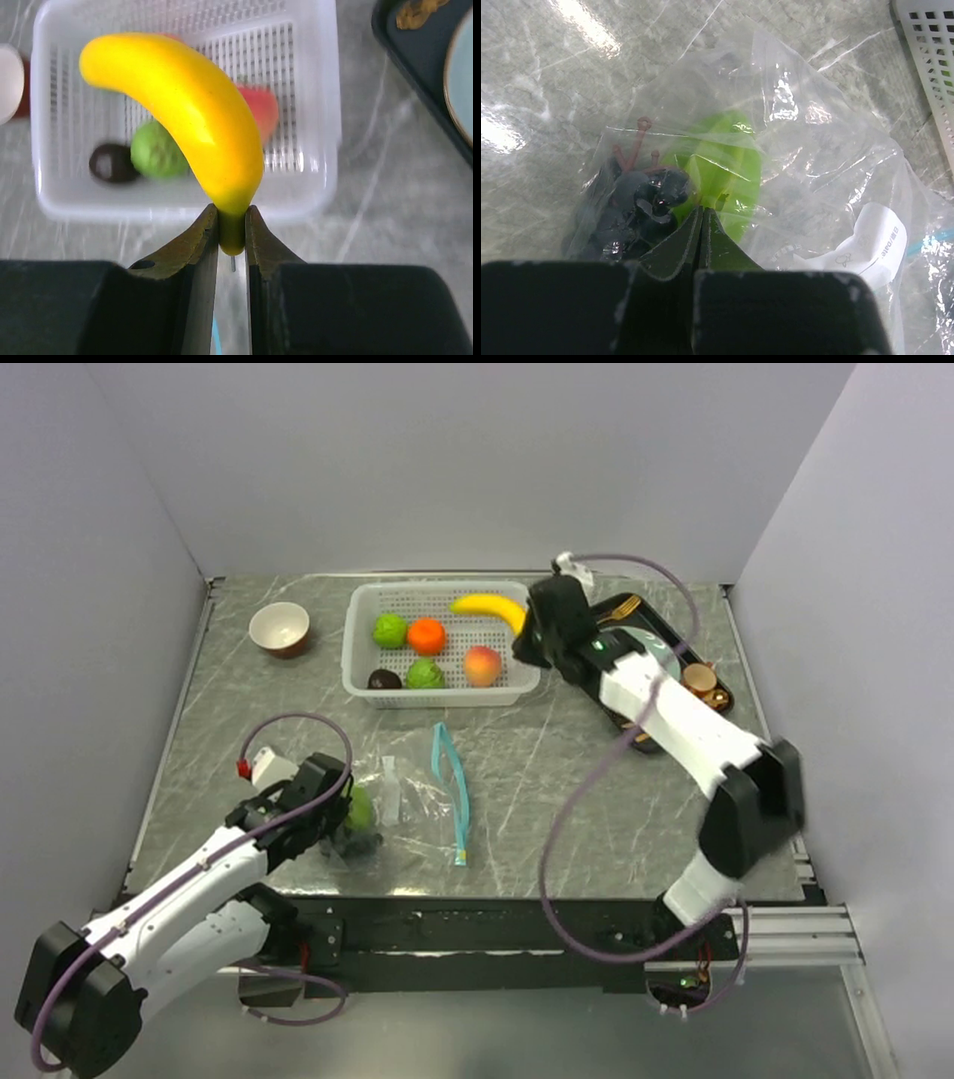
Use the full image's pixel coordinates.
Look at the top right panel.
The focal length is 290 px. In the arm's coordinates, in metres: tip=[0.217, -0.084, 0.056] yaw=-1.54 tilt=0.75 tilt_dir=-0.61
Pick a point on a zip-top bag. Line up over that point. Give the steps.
Zip-top bag: pixel (827, 155)
Going straight down, the gripper lands at: (691, 202)
Offset right in the image ≈ 0.146 m
Offset up in the image ≈ 0.005 m
Image right, in the arm's axes = (cos(yaw), sin(yaw)) = (cos(-1.54), sin(-1.54)) = (0.031, -1.000)
Image up, in the arm's axes = (-sin(yaw), cos(yaw)) = (1.000, 0.031)
Move = offset right * image right + offset up * image up = 0.146 * (0.031, -1.000) + 0.005 * (1.000, 0.031) = (0.010, -0.146) m
New position = tip + move = (0.217, -0.084) + (0.010, -0.146) = (0.227, -0.230) m
Distance to move = sqrt(0.010^2 + (-0.146)^2) = 0.146 m
Lined up to begin with (within 0.02 m)? 0.146 >= 0.02, so no
